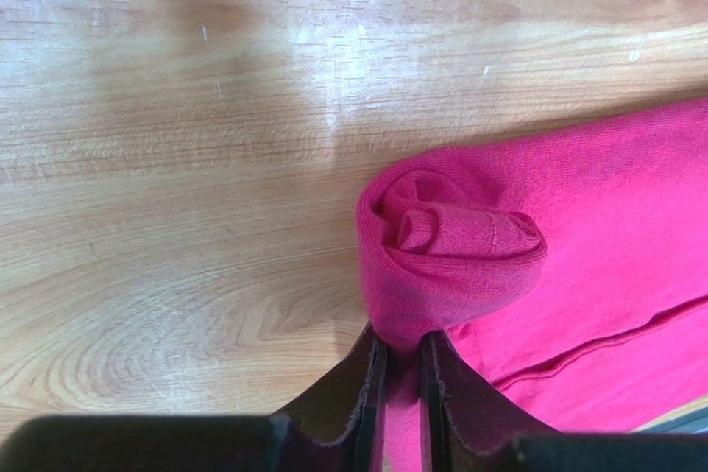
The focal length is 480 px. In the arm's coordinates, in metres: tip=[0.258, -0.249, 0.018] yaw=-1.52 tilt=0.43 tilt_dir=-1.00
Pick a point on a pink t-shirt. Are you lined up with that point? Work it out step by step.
Pink t-shirt: at (628, 252)
Spot straight below the gripper: (393, 308)
Offset right in the picture: about 0.091 m
Offset up in the picture: about 0.002 m
Picture right, in the arm's axes = (cos(yaw), sin(yaw)) = (cos(-1.52), sin(-1.52)) = (0.051, -0.999)
Picture up, in the arm's axes = (-sin(yaw), cos(yaw)) = (0.999, 0.051)
Move = offset right * picture right + offset up * picture up = 0.091 * (0.051, -0.999) + 0.002 * (0.999, 0.051) = (0.007, -0.091) m
New position = tip + move = (0.258, -0.249) + (0.007, -0.091) = (0.265, -0.340) m
Distance to move = sqrt(0.007^2 + (-0.091)^2) = 0.091 m
Lined up (within 0.02 m)? 0.091 >= 0.02, so no
